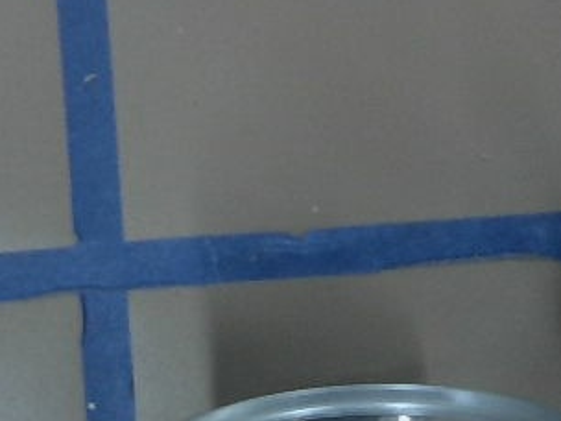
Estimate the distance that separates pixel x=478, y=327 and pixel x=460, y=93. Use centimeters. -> approximately 4.8 cm
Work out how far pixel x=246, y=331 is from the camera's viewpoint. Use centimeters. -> approximately 17.6 cm
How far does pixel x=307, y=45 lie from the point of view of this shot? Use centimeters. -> approximately 17.4 cm
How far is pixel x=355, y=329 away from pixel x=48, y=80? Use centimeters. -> approximately 8.1 cm
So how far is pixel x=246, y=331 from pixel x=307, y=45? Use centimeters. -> approximately 6.0 cm
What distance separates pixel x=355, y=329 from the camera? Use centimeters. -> approximately 17.5 cm
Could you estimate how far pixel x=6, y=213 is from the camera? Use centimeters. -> approximately 17.6 cm
